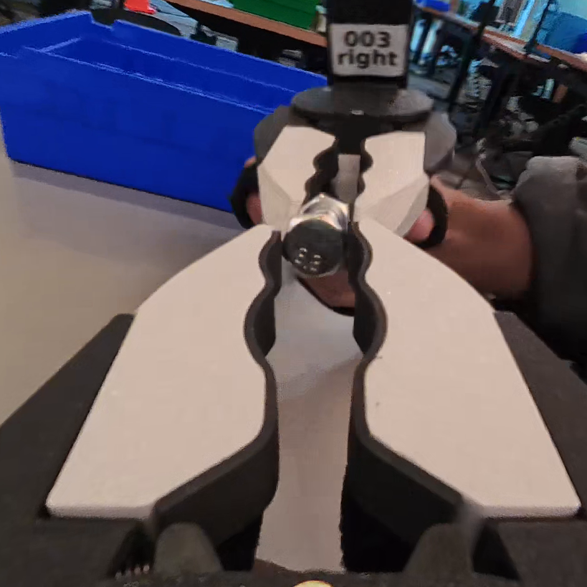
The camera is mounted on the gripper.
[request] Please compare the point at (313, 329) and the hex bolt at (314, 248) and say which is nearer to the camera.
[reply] hex bolt at (314, 248)
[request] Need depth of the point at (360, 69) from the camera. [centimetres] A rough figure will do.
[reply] 26
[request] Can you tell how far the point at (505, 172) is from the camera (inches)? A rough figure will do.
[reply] 127
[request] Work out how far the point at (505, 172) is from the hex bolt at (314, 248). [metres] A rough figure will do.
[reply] 3.49
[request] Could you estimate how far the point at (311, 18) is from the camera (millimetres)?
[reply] 1620
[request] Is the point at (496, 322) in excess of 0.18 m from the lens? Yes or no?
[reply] no
